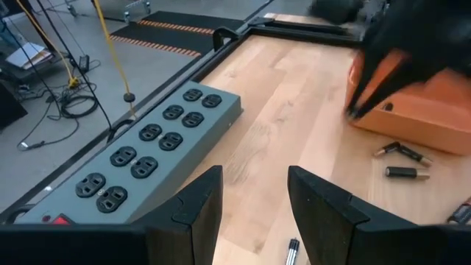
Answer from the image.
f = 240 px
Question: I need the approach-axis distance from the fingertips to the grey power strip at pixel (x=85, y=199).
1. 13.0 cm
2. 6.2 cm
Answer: 1.

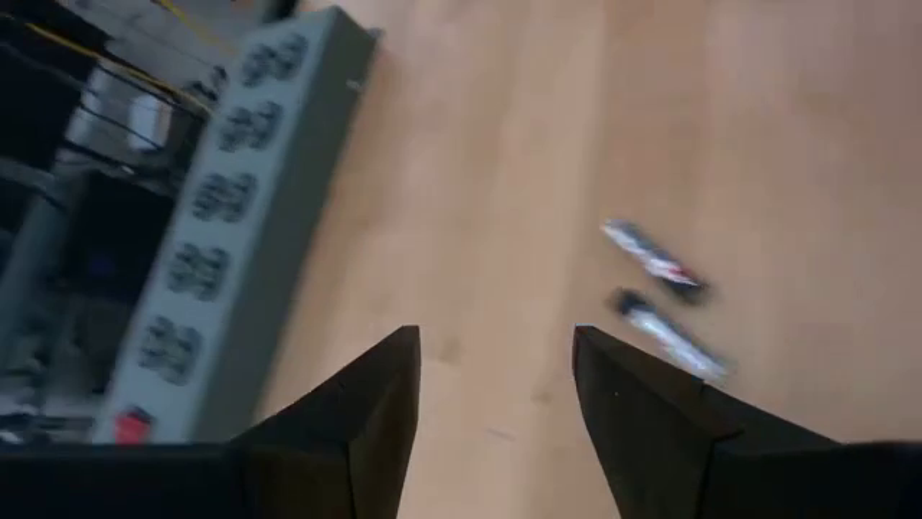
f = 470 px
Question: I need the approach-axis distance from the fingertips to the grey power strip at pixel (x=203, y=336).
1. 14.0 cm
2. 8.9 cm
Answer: 1.

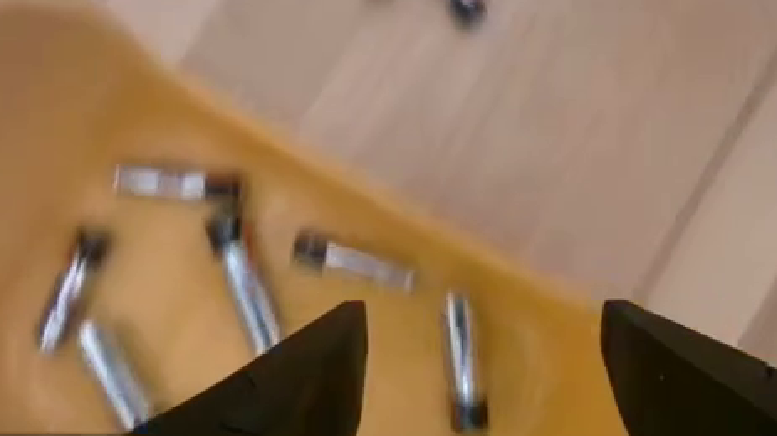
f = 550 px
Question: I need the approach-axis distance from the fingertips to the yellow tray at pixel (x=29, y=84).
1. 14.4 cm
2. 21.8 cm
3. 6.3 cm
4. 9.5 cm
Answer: 4.

